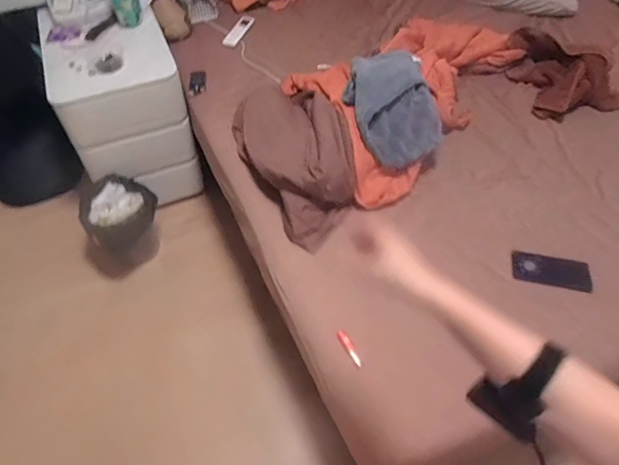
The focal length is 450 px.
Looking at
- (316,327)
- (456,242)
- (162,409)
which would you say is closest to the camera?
(316,327)

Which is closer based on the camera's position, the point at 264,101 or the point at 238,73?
the point at 264,101

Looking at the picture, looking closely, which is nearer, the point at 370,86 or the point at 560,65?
the point at 370,86

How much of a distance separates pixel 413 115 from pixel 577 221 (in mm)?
486

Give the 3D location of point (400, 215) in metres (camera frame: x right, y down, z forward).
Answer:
(0.216, -0.041, 1.083)

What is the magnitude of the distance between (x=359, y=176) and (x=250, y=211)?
0.290m

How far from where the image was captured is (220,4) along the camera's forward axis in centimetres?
164.7

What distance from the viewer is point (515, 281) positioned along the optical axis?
1017 mm

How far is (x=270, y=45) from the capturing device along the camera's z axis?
1.623 m

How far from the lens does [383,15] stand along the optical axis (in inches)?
68.34

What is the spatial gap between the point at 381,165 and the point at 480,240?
290 millimetres

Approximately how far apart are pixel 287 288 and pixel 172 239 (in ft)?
2.674

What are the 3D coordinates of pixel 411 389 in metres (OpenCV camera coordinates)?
(0.197, 0.306, 0.888)

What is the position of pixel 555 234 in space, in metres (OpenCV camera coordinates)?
(0.589, 0.004, 1.113)

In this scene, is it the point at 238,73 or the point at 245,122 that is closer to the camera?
the point at 245,122

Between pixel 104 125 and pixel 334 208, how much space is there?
764 mm

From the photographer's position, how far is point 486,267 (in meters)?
1.035

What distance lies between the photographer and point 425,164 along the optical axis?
1.149 m

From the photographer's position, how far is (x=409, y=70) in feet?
3.762

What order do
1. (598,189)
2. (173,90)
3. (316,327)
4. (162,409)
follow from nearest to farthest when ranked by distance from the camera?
1. (316,327)
2. (598,189)
3. (173,90)
4. (162,409)

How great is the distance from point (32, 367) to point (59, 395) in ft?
0.523

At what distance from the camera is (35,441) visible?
170.6 cm

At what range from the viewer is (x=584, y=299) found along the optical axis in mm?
981
